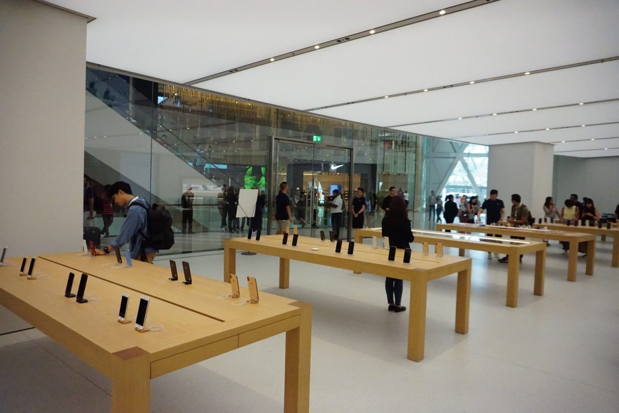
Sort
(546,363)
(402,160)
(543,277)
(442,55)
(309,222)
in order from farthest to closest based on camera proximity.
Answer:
(402,160), (309,222), (543,277), (442,55), (546,363)

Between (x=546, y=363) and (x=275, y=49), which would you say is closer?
(x=546, y=363)

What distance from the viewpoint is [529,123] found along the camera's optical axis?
380 inches

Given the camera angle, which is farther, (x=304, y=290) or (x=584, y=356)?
(x=304, y=290)

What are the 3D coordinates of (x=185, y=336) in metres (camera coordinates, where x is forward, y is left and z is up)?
(1.88, 0.56, -0.59)

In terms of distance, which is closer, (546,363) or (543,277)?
(546,363)

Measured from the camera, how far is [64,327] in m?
1.99

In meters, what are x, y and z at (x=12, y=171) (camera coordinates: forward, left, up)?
(4.08, 2.90, 0.34)

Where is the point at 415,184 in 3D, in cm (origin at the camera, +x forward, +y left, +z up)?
(1461, -370, 77)

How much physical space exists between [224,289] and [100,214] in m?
5.71

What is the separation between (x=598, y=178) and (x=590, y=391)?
62.8 ft

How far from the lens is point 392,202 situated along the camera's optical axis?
16.4 feet

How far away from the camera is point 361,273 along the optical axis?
7484mm

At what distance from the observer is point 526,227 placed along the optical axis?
887cm

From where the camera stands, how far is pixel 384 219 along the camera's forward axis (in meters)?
5.29

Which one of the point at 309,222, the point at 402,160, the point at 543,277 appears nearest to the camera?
the point at 543,277

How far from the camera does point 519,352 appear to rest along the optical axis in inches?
152

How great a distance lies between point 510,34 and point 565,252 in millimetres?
8510

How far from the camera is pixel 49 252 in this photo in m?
4.40

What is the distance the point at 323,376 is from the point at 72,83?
3.89 m

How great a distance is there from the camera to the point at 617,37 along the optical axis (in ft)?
14.4

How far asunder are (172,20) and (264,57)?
1414 mm

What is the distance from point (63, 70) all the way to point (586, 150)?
16.9 meters
